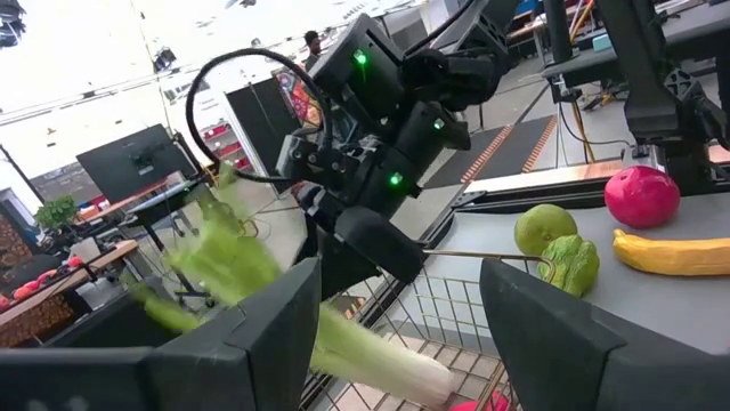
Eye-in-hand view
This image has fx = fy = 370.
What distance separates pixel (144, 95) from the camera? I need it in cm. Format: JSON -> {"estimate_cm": 433}
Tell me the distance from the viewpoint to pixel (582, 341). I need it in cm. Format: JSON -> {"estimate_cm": 6}
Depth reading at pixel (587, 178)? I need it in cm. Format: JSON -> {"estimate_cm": 64}
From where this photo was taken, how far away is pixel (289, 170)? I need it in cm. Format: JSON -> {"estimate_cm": 28}
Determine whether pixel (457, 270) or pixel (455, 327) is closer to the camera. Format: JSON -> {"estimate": "pixel (455, 327)"}
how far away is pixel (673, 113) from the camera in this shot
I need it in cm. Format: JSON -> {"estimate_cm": 46}
